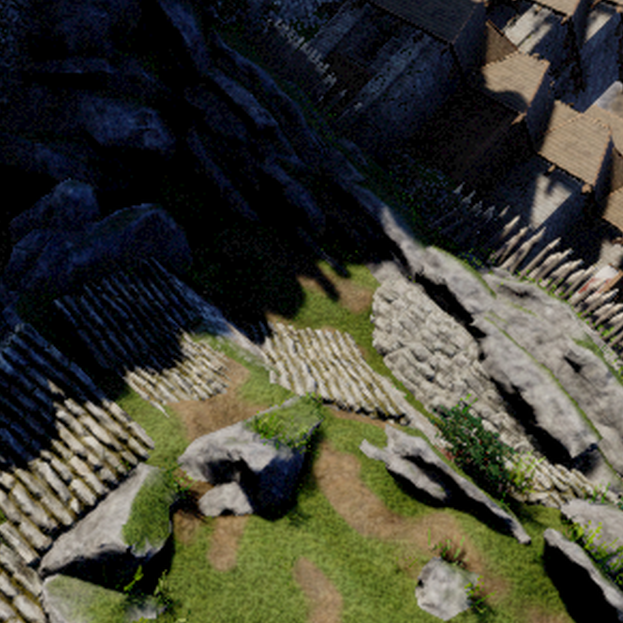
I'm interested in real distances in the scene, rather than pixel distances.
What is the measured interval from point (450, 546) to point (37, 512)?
8.54 m

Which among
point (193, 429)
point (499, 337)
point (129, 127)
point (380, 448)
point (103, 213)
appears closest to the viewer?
point (193, 429)

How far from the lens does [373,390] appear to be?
19980 millimetres

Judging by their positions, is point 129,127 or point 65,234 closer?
point 65,234

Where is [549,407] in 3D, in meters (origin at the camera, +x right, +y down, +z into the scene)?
(6.57, 2.77, 21.76)

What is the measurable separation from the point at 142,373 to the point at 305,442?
4.28 m

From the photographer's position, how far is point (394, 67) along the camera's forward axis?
100 ft

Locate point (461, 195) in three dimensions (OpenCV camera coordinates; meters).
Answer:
(6.18, -5.11, 31.92)

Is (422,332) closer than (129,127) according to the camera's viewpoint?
No

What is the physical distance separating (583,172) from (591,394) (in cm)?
1343

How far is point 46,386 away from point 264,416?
16.6ft

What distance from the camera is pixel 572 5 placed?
35.2 meters

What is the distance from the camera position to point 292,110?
23887 millimetres

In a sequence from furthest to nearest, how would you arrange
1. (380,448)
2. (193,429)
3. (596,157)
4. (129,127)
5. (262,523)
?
(596,157) → (129,127) → (380,448) → (193,429) → (262,523)

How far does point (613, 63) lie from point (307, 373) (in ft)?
101

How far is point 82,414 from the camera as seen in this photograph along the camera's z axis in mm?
14317

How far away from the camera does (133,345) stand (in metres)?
17.0

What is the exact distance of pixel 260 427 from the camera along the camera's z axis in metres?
14.6

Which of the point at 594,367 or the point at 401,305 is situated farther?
the point at 401,305

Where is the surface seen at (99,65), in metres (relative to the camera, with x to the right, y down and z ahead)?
(-6.85, -7.92, 20.93)

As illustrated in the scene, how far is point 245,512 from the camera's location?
14.5m

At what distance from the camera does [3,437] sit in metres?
12.6

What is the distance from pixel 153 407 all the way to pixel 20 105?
40.1 feet
